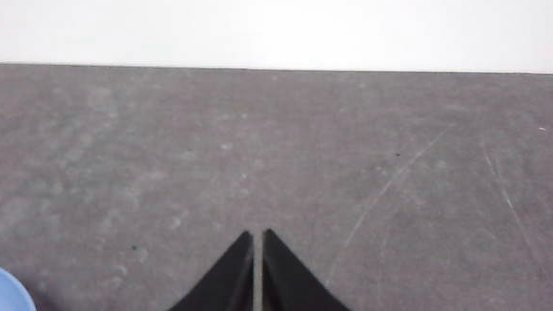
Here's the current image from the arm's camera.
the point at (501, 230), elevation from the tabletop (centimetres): 0.0
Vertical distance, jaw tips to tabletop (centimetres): 14.4
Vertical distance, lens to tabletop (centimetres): 22.7
